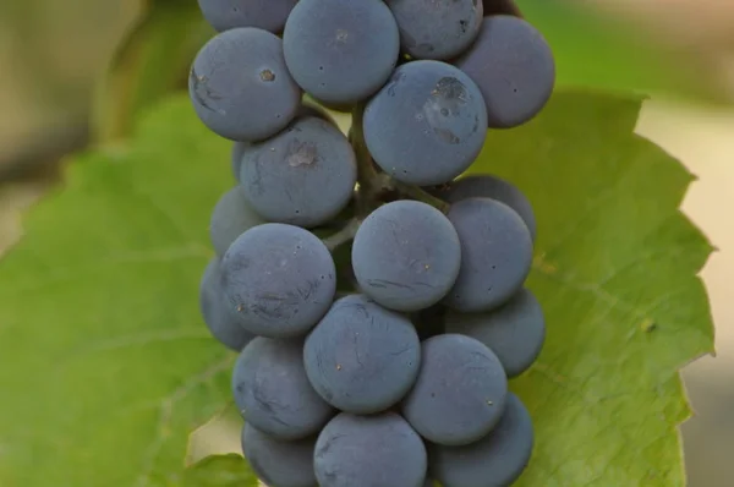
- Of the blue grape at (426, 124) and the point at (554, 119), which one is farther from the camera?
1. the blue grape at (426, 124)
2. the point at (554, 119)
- 2
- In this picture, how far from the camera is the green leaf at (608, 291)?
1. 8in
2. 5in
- 1
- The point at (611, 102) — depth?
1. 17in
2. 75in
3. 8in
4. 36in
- 3
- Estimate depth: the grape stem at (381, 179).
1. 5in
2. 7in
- 2
